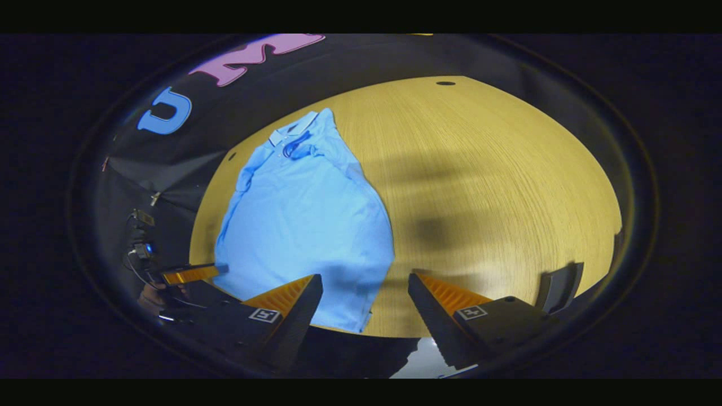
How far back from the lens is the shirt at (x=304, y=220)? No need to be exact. 25 centimeters
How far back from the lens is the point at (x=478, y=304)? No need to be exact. 8 centimeters
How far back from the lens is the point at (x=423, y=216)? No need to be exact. 19 centimeters
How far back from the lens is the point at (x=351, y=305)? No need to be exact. 16 centimeters
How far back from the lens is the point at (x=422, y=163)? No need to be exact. 22 centimeters
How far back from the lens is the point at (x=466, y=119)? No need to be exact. 23 centimeters
